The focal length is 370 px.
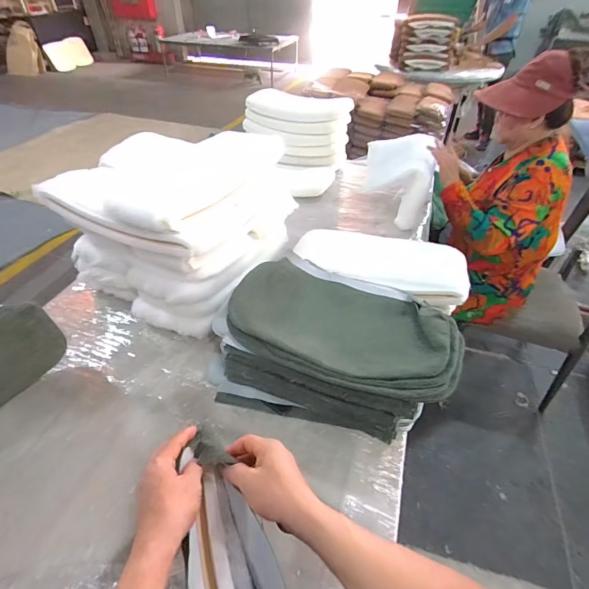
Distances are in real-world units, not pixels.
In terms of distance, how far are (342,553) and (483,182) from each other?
52.74 inches

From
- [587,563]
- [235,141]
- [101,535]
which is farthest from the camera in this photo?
[587,563]

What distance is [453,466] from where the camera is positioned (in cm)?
145.1

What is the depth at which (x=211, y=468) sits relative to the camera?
49.4 centimetres

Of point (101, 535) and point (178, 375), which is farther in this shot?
point (178, 375)

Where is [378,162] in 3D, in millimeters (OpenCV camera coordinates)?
(314, -491, 1365)

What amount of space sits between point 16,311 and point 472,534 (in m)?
1.544

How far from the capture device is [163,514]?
1.312ft

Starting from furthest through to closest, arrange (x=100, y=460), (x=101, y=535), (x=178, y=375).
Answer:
(x=178, y=375), (x=100, y=460), (x=101, y=535)

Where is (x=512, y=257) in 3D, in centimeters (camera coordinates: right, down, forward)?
(77.2, -13.1, 129.9)

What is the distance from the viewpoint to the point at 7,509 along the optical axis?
640 millimetres

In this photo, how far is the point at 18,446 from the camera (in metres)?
0.731

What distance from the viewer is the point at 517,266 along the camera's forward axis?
4.311 ft

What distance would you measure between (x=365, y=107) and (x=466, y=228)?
1.759m

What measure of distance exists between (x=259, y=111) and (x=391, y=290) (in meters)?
1.155

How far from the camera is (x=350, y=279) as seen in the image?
90.8 cm

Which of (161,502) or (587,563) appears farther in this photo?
(587,563)

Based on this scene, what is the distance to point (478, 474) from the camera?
4.668ft

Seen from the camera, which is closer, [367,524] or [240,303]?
[367,524]

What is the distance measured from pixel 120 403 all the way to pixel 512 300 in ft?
4.464

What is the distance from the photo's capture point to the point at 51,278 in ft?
7.649

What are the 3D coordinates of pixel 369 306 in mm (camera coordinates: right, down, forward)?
(170, 27, 829)

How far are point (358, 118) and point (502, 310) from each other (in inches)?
72.21
